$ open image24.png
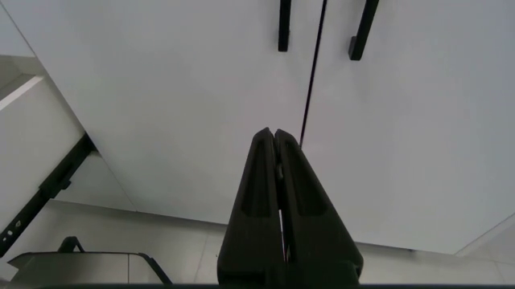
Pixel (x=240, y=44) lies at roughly 12.5 inches from the camera.
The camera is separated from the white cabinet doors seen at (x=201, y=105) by 15.5 inches.
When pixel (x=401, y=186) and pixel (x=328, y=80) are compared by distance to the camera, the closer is pixel (x=328, y=80).
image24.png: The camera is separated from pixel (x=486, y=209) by 19.5 inches.
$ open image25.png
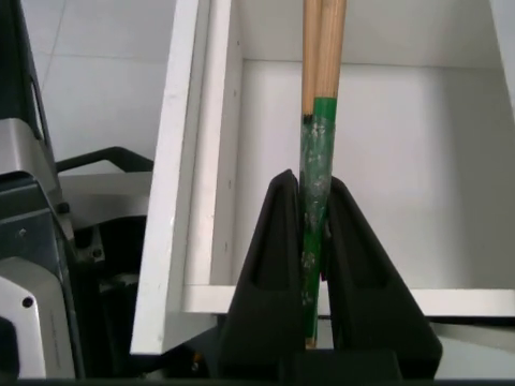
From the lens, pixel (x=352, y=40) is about 15.9 inches away.
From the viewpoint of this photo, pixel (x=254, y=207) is 15.8 inches away.
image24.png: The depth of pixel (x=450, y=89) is 12.8 inches.
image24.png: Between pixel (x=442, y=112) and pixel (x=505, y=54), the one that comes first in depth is pixel (x=505, y=54).
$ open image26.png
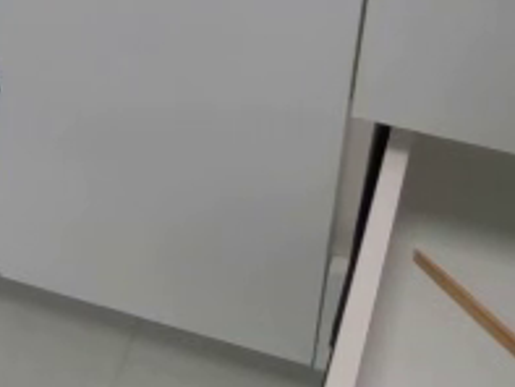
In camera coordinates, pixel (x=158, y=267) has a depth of 34.1 inches.
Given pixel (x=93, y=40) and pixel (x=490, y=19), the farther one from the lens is pixel (x=93, y=40).
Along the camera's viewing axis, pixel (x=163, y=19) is 23.3 inches out.
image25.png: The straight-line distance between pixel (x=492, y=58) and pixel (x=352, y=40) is 7.2 inches.
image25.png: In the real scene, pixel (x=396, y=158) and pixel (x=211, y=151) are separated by 9.6 inches, point to point.
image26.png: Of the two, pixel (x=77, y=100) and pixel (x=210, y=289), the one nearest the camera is pixel (x=77, y=100).
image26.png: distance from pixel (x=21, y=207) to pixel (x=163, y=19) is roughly 13.4 inches
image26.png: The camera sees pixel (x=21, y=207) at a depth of 33.6 inches.
